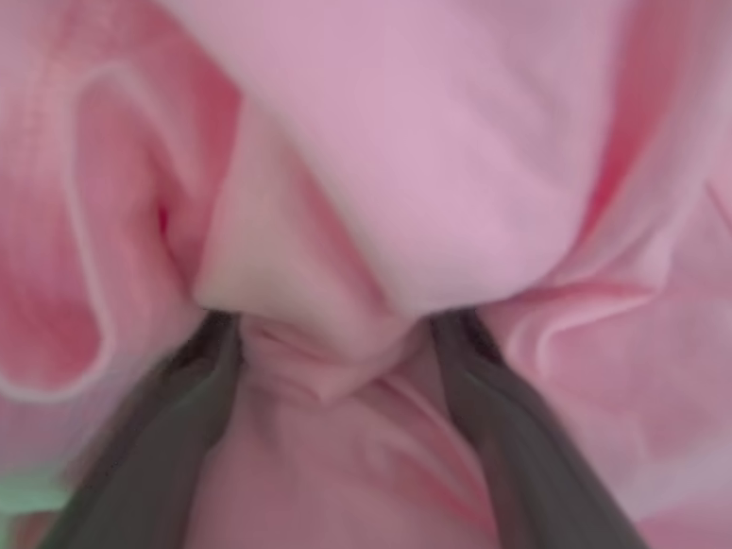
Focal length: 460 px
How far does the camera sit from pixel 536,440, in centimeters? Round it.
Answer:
Close to 7cm.
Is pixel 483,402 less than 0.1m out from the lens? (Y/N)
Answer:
Y
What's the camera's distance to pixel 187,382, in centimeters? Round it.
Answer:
8cm.
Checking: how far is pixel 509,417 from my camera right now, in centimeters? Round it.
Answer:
About 8cm.
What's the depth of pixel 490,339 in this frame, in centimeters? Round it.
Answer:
9cm or so.
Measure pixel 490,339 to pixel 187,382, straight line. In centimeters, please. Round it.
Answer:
That's roughly 6cm.
